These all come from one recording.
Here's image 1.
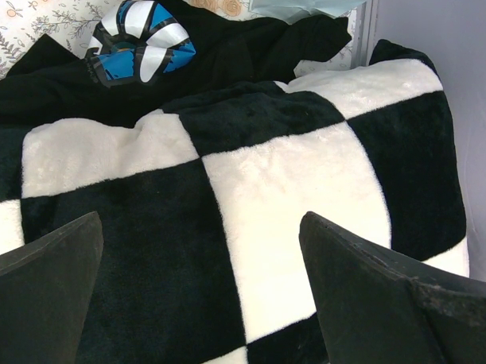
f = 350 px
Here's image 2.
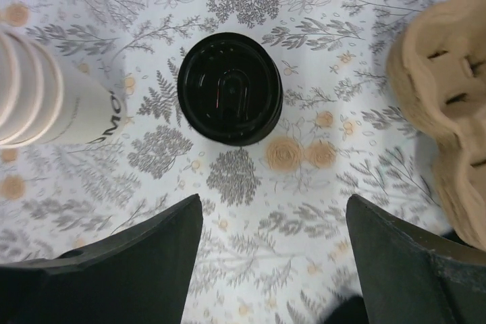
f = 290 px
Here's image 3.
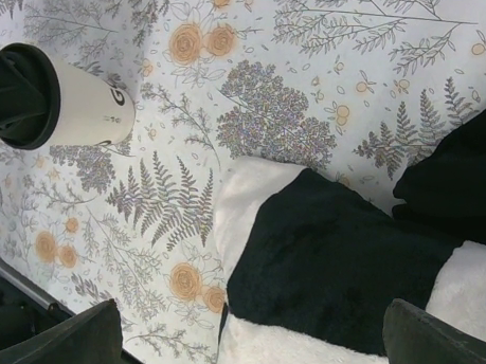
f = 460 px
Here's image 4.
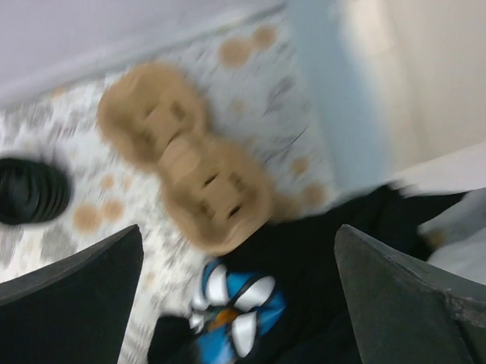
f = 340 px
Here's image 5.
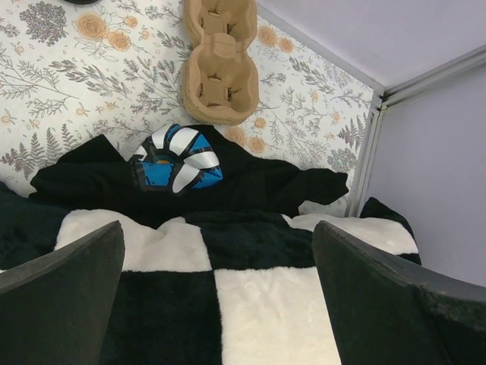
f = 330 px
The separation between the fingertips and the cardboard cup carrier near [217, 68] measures 38 cm.
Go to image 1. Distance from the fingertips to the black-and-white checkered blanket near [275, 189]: 14 cm.
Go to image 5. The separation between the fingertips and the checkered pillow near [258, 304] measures 18 cm.
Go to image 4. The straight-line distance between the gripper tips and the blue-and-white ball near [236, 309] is 23 cm.
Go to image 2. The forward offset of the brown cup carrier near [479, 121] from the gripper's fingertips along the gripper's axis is 9 cm.
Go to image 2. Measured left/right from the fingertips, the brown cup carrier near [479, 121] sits 16 cm to the right.
